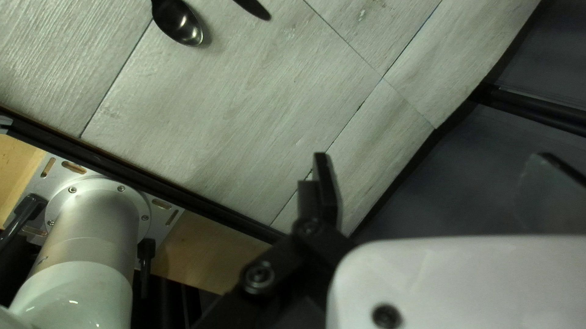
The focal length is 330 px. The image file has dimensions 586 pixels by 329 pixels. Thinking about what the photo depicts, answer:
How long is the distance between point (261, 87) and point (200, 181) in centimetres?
16.6

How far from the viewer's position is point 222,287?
0.587 meters

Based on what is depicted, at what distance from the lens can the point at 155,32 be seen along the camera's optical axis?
0.388 m

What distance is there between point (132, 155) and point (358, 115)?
1.116ft

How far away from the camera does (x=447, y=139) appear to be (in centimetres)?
66.9

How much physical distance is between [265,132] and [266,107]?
3.8cm

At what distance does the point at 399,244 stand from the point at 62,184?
1.532 feet

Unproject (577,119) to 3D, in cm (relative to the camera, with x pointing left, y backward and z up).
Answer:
(-45.9, -51.7, 6.8)

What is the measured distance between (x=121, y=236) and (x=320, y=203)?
0.308m

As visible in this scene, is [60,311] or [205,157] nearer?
[60,311]

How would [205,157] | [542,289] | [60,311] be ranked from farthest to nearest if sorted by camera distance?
[205,157]
[60,311]
[542,289]

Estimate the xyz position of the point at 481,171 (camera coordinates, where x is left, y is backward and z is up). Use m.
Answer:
(-0.355, -0.598, -0.017)

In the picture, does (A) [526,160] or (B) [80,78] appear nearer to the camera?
(B) [80,78]

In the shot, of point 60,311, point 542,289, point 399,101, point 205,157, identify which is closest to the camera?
point 542,289

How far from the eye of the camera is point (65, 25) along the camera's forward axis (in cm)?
35.8

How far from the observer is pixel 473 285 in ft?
0.232

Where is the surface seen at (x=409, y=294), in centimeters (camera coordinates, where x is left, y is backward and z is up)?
(-2.6, -7.0, -2.8)

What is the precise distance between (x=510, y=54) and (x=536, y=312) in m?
0.732

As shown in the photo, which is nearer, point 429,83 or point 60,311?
point 60,311

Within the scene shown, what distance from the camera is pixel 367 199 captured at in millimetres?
610

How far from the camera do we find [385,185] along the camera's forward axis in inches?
24.02

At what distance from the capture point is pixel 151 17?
0.380 meters

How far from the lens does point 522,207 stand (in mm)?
145
